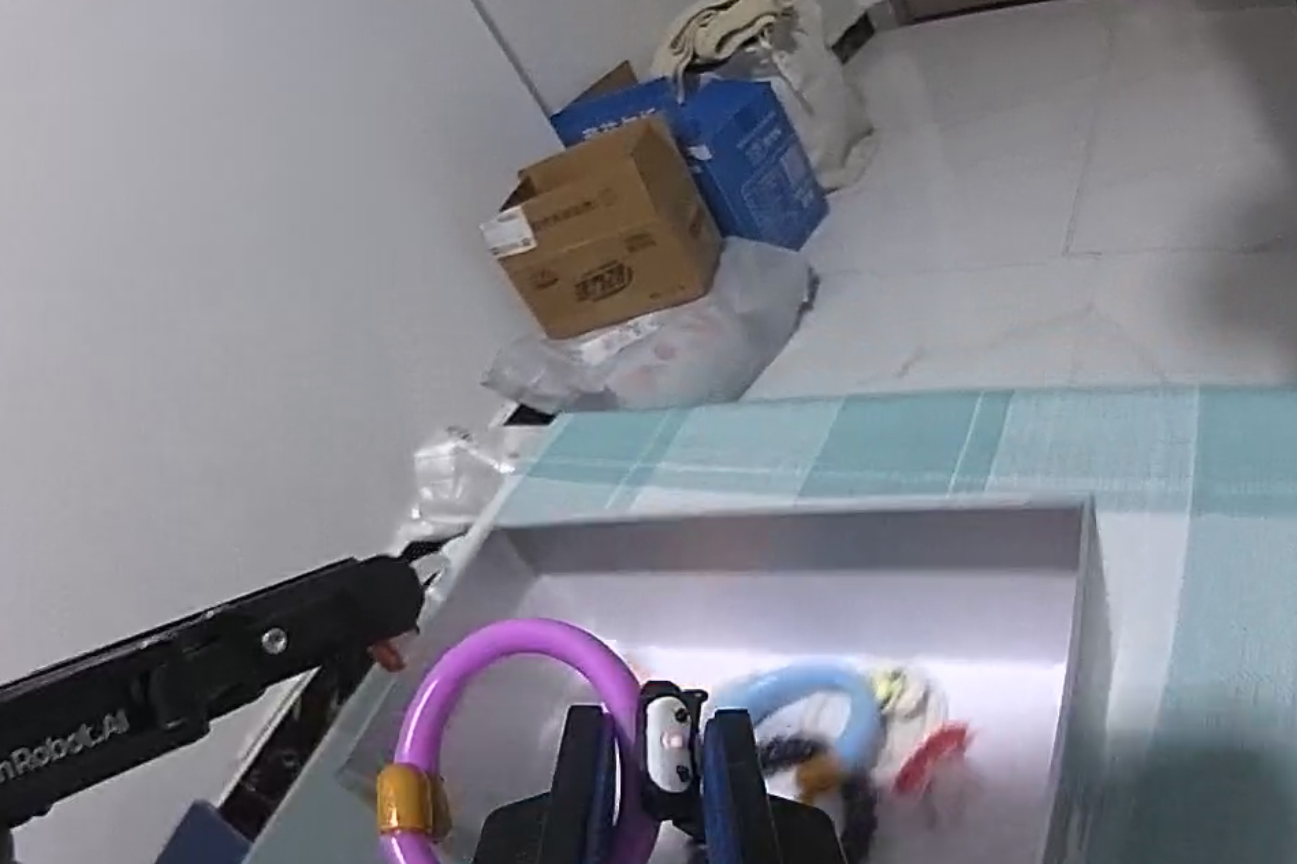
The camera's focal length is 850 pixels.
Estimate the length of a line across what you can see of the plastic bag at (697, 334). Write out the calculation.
True span ≈ 44.3 cm
Opposite edges: (540, 411), (812, 279)
Span in pixels = √((812 - 540)² + (411 - 279)²) = 302 px
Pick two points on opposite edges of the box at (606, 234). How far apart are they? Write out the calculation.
True span ≈ 29.0 cm
Opposite edges: (511, 279), (697, 192)
Span in pixels = √((697 - 511)² + (279 - 192)²) = 205 px
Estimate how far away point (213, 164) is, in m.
0.882
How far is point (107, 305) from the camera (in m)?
0.806
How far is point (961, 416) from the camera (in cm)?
29.7
